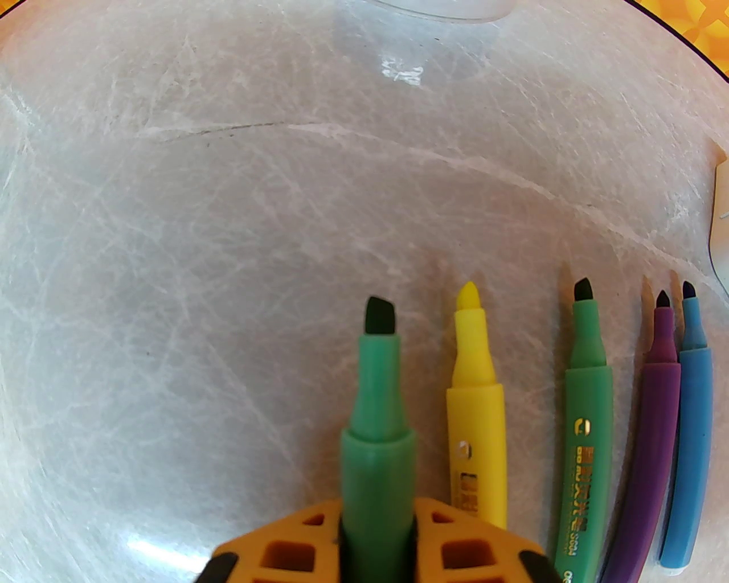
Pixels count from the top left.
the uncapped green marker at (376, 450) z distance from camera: 3 inches.
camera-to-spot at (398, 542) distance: 3 inches.
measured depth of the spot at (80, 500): 3 inches.
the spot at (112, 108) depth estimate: 4 inches.
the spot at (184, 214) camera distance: 4 inches.
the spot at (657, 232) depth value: 5 inches.
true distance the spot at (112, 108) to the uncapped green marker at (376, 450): 6 inches.
